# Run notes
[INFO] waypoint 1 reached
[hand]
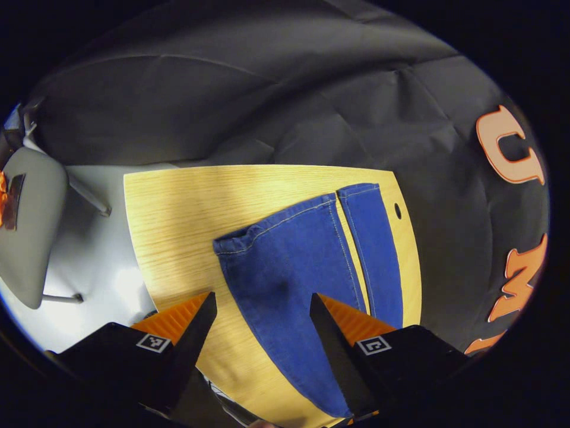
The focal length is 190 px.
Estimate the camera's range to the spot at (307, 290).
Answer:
about 21.5 cm
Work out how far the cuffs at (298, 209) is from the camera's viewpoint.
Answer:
about 24.3 cm
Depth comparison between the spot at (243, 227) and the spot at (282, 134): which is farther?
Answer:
the spot at (282, 134)
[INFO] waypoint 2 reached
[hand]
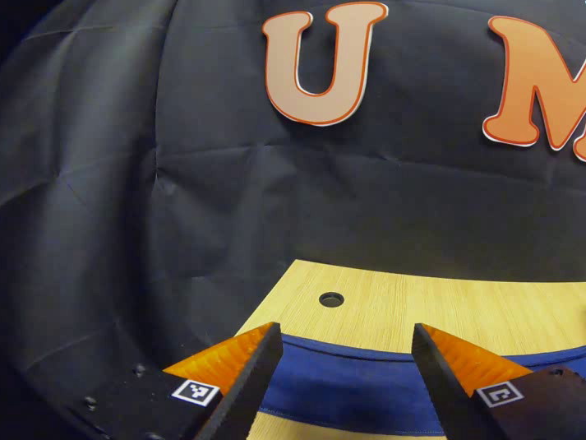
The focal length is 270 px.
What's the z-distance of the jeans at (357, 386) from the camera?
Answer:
about 34.7 cm
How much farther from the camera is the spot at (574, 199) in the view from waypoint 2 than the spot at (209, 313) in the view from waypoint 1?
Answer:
21.0 cm
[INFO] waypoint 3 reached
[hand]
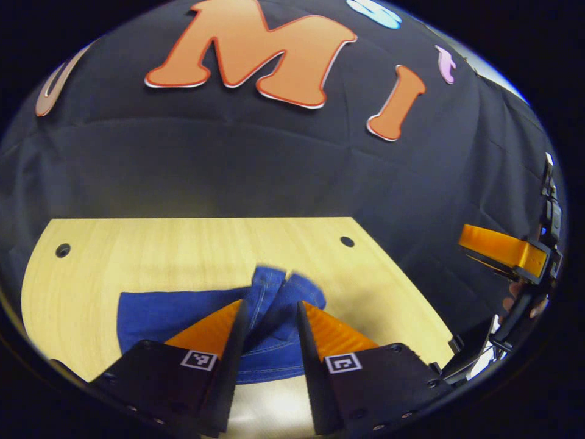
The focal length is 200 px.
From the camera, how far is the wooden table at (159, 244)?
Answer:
about 43.2 cm
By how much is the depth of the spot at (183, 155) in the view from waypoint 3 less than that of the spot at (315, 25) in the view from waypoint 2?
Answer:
5.6 cm
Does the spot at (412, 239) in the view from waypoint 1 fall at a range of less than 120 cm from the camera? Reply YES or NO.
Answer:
YES
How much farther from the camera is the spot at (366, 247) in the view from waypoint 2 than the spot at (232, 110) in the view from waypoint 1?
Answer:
12.7 cm
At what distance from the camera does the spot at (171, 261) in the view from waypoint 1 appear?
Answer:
about 13.9 cm
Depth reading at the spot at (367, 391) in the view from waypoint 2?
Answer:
about 33.5 cm
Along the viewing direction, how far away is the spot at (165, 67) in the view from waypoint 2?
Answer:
about 51.6 cm
